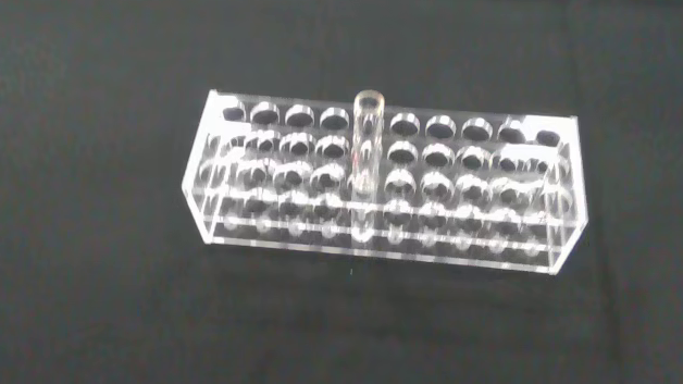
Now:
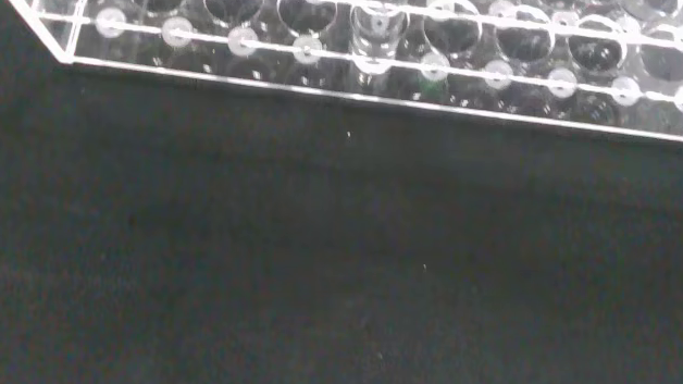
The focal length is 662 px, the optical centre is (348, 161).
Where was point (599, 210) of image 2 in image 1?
[488, 308]
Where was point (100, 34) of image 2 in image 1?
[225, 227]
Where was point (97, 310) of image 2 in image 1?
[223, 365]
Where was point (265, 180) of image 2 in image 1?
[308, 297]
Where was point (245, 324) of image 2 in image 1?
[298, 371]
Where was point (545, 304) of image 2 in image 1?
[459, 358]
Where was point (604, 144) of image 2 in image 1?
[489, 273]
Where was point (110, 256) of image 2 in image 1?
[229, 338]
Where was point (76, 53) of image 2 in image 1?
[214, 235]
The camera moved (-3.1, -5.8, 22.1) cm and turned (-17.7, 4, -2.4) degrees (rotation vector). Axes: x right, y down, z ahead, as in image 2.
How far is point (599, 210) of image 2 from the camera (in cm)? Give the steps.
Same point in image 1: (488, 308)
Lens distortion: small
Corrected for the turn = (488, 308) rotated by (17.7, -4, 2.4) degrees = (436, 105)
Parallax in x = 436 − 599 = -163 px
Pixels from centre = 436 − 348 = 88 px
Depth = (focal length × move right − pixels from centre × move ahead) / parallax = (662 × (-3.1) − 88 × 22.1) / (-163) = (-2052.2 − 1944.8) / (-163) = -3997 / (-163) = 24.5 cm
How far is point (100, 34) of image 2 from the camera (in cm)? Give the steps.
Same point in image 1: (225, 227)
Lens distortion: small
Corrected for the turn = (225, 227) rotated by (17.7, -4, 2.4) degrees = (175, 13)
Parallax in x = 175 − 100 = 75 px
Pixels from centre = 175 − 348 = -173 px
Depth = (focal length × move right − pixels from centre × move ahead) / parallax = (662 × (-3.1) − (-173) × 22.1) / 75 = (-2052.2 − (-3823.3)) / 75 = 1771.1 / 75 = 23.6 cm
